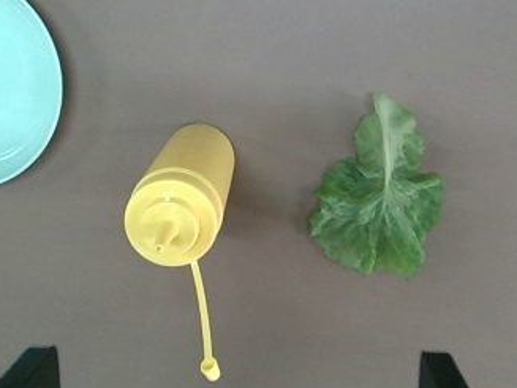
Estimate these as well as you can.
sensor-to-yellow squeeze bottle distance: 39 cm
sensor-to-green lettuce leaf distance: 55 cm
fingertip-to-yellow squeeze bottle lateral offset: Left by 6 cm
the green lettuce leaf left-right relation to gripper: Right
